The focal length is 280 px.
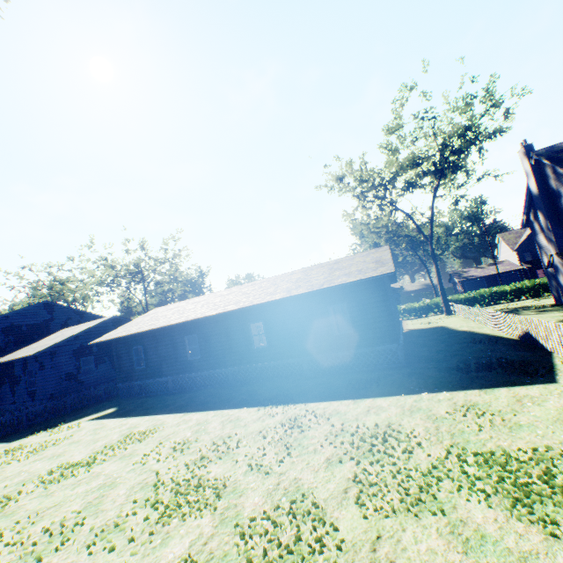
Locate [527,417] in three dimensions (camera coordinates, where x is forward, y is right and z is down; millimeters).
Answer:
(6676, 5831, 3223)

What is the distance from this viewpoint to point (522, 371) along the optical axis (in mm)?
9625

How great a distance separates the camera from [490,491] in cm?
464

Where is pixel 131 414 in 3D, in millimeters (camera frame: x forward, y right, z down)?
(15305, -8155, 7246)

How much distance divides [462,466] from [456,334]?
15837 millimetres

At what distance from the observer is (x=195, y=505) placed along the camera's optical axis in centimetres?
593

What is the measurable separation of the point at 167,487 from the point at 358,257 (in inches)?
607

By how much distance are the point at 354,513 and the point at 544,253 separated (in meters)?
27.7

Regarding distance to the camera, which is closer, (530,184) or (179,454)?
(179,454)

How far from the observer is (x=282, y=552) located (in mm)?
4273

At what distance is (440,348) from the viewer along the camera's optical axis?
15.7 metres

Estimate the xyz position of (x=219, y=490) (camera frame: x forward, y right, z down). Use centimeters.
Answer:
(630, -139, 467)

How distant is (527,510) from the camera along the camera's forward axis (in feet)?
13.4

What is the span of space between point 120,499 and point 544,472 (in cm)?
882

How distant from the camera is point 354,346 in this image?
576 inches

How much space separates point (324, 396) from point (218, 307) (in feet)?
29.7

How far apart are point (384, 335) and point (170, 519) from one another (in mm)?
11424

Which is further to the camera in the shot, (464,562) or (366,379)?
(366,379)

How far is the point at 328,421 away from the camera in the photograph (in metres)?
8.84

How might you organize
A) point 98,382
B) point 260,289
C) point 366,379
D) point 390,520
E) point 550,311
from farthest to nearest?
point 98,382, point 550,311, point 260,289, point 366,379, point 390,520

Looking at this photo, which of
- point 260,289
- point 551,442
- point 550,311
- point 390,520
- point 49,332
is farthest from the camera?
point 49,332

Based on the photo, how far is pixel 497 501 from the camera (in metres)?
4.39

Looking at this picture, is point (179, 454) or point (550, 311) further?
point (550, 311)
